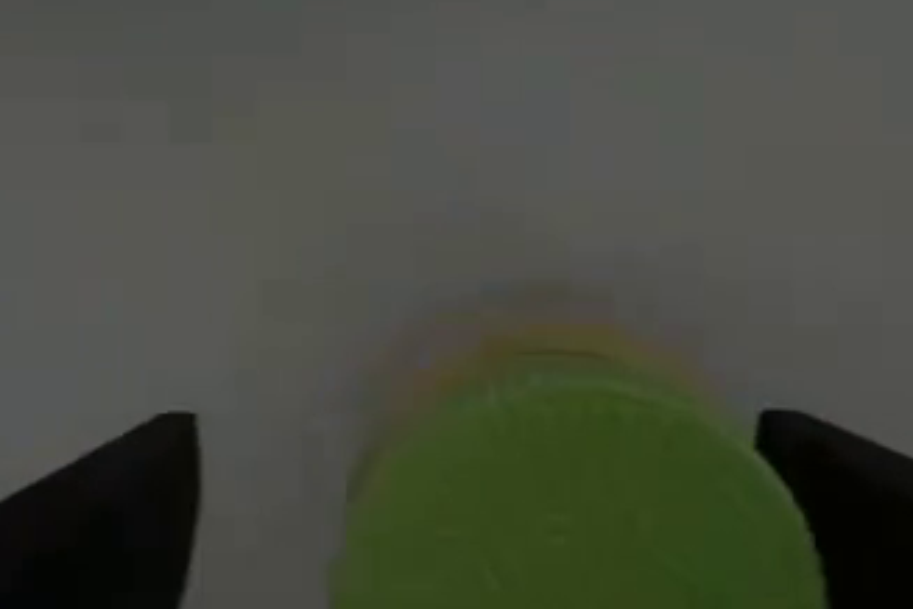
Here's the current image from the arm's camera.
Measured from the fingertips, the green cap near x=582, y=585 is 3.5 centimeters away.
